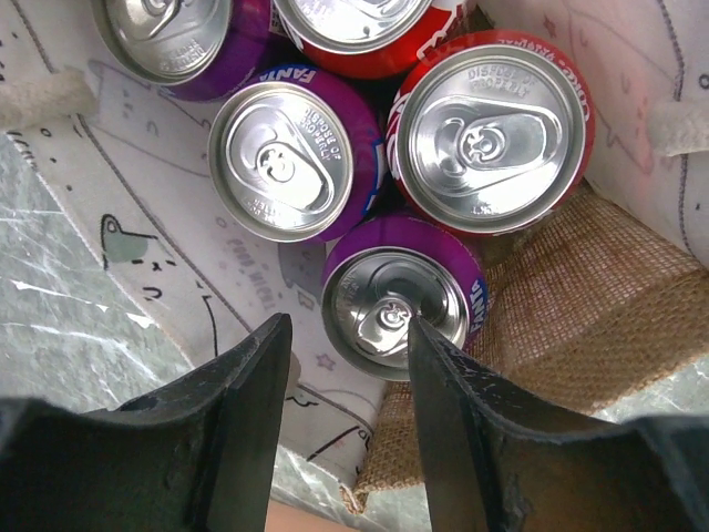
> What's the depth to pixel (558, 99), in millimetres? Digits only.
119
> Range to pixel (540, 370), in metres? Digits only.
0.13
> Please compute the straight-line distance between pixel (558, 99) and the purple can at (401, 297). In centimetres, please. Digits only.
8
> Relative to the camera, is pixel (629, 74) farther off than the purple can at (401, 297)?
No.
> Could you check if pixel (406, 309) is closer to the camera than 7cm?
No.
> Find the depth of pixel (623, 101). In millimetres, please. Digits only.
124
